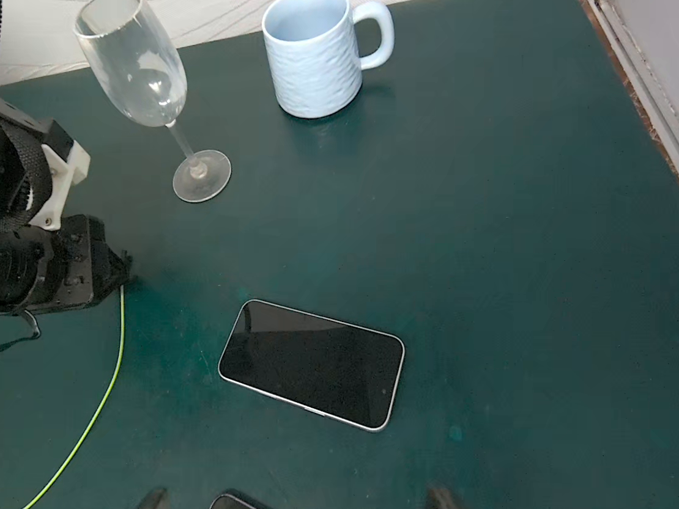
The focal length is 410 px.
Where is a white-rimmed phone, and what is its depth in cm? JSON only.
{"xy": [325, 365], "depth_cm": 33.9}
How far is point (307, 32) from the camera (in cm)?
46.5
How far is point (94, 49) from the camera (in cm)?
32.8
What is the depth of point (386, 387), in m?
0.321
